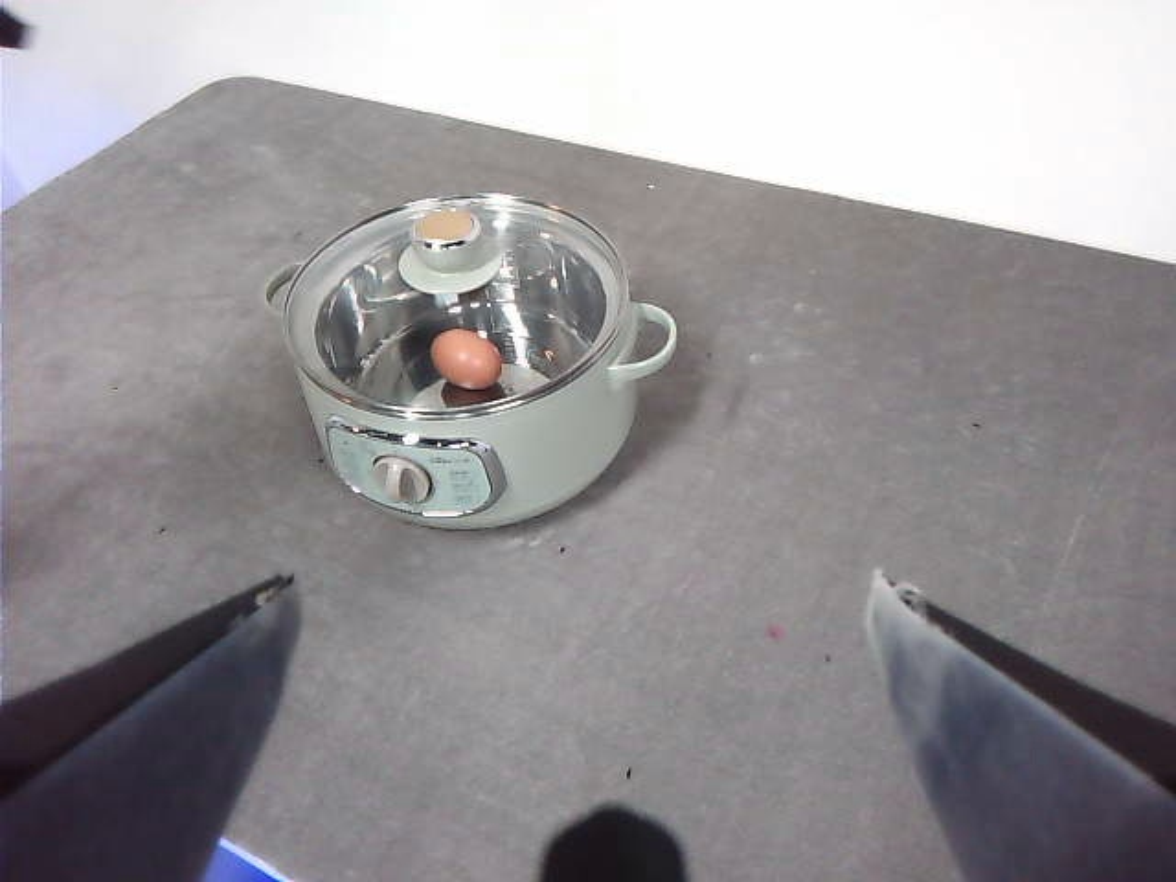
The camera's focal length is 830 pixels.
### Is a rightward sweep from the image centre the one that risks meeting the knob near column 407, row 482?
no

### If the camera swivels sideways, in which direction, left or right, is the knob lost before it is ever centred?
right

